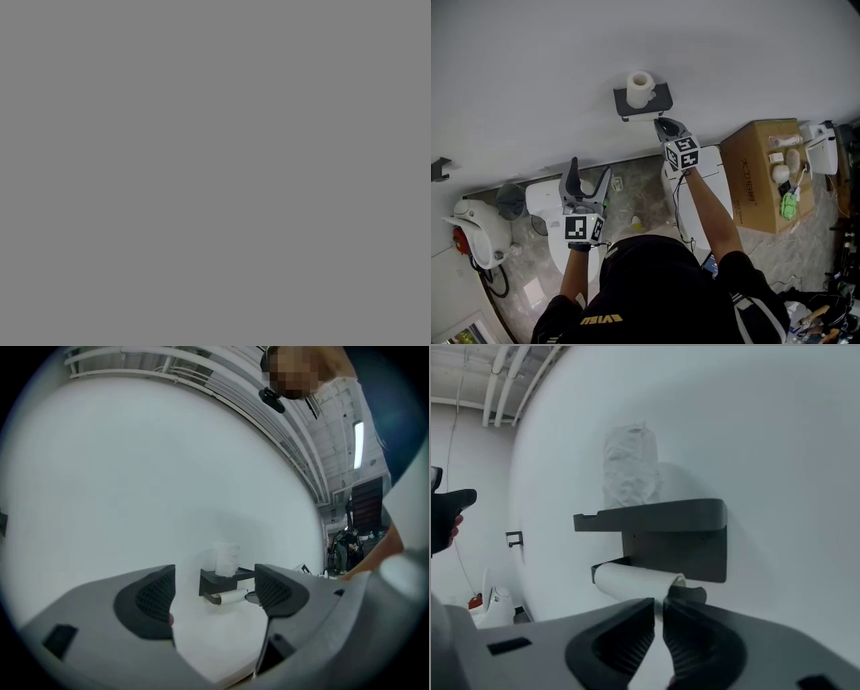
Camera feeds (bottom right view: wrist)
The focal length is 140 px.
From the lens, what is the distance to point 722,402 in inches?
5.77

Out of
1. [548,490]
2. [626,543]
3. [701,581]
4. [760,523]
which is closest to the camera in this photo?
[760,523]

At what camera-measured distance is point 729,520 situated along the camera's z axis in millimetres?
149

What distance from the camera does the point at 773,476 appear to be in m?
0.12

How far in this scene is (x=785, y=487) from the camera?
0.367 feet

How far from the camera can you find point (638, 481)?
0.14m

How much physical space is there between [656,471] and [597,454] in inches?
7.46

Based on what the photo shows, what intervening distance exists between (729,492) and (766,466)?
5.4 cm

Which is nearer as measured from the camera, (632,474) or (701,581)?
(632,474)

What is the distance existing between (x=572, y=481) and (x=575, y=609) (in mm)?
379

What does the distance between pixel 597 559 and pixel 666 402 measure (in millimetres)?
319

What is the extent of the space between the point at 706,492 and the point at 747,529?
66mm

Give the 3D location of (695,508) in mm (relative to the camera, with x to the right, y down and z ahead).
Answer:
(30, -6, 82)

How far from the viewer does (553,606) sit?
1.621 feet

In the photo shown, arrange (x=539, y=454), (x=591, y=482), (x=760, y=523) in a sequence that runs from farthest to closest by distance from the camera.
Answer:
(x=539, y=454)
(x=591, y=482)
(x=760, y=523)

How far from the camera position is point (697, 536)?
0.17 meters

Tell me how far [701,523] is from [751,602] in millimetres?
148

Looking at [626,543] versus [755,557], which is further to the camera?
[626,543]

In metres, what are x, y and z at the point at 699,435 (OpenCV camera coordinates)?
(0.069, -0.113, 0.167)

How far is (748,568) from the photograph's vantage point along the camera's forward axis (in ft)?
0.44

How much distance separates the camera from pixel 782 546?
113 mm

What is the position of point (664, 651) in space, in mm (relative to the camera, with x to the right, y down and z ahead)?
(29, 245, 197)

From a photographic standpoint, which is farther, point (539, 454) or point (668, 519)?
point (539, 454)
